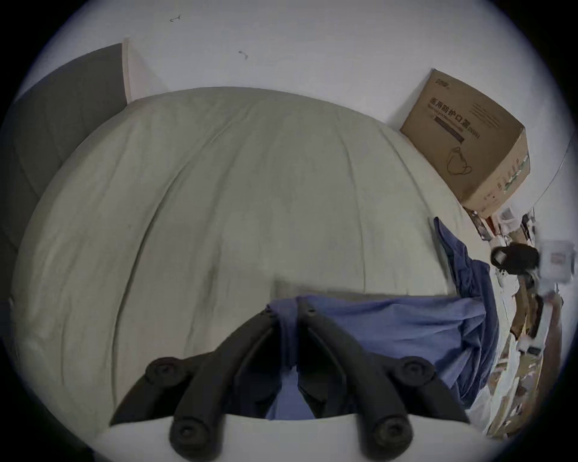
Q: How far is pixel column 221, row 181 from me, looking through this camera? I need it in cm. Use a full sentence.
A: From the look of it, pixel column 221, row 181 is 21.9 cm from the camera.
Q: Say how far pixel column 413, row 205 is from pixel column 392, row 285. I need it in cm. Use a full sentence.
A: distance from pixel column 413, row 205 to pixel column 392, row 285 is roughly 21.9 cm
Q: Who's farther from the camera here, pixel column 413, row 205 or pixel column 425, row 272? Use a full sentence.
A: Seen from the camera, of pixel column 413, row 205 and pixel column 425, row 272 the further one is pixel column 413, row 205.
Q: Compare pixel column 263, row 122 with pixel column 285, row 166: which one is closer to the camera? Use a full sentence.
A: Out of pixel column 263, row 122 and pixel column 285, row 166, closest to the camera is pixel column 285, row 166.
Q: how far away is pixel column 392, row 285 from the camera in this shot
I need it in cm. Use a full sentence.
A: Pixel column 392, row 285 lies at roughly 18.8 cm from the camera.
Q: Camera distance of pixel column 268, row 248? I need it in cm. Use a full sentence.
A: The distance between the camera and pixel column 268, row 248 comes out to 18.1 cm.
